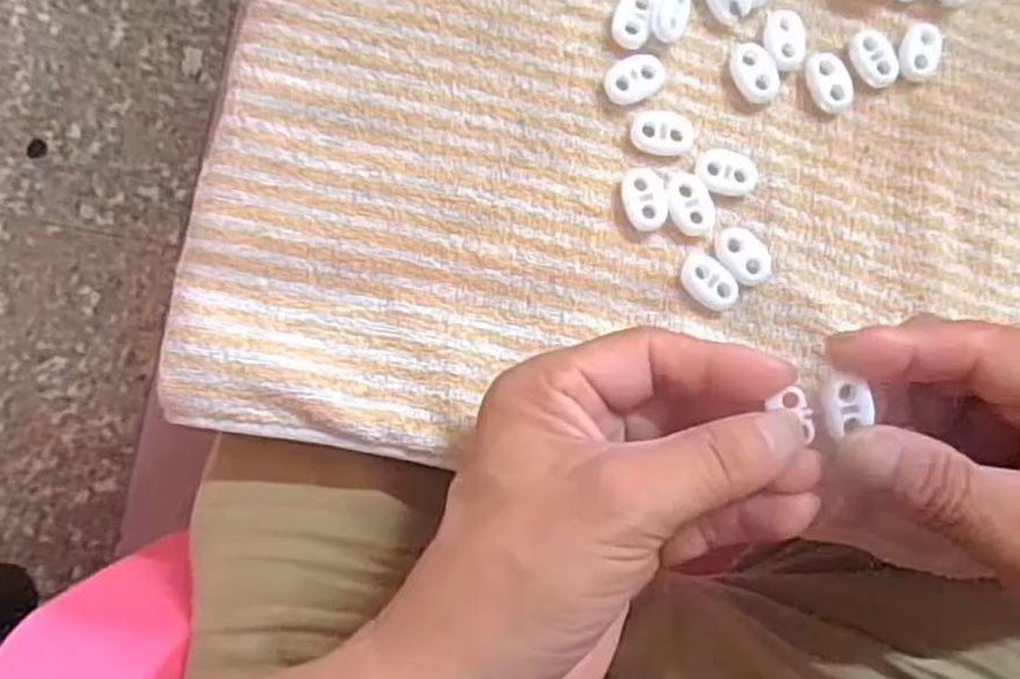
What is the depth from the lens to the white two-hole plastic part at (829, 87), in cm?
30.8
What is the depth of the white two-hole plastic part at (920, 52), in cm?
31.5
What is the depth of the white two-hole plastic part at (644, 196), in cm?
29.6
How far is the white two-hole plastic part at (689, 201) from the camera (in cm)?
29.6
